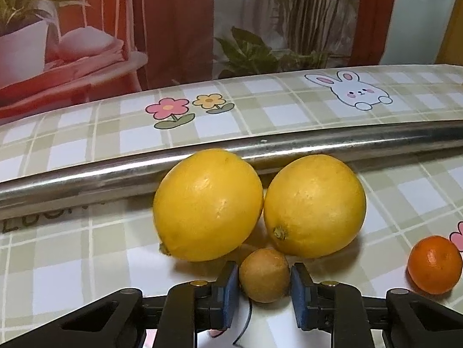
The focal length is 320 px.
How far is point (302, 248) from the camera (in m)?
0.159
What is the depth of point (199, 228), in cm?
14.9
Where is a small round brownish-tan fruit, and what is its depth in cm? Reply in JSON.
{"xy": [264, 275], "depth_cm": 14.9}
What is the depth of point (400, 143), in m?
0.238
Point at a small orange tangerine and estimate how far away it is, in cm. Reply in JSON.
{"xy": [435, 264], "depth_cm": 16.0}
